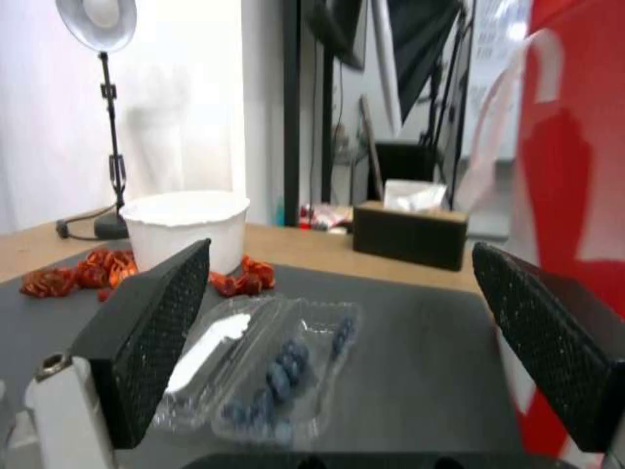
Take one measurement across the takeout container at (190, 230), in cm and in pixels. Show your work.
True size ≈ 18.6 cm
Edges: (128, 228), (243, 232)
Apparent size = √((243 - 128)² + (232 - 228)²) = 115 px
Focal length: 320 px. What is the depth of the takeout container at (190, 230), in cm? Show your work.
Distance = focal length · true size / apparent size = 320 · 18.6 / 115 = 51.8 cm
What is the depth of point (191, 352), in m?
0.35
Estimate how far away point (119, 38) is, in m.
0.59
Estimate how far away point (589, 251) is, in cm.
17.9
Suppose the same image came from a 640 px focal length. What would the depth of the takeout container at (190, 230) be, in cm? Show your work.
Distance = focal length · true size / apparent size = 640 · 18.6 / 115 = 103.5 cm
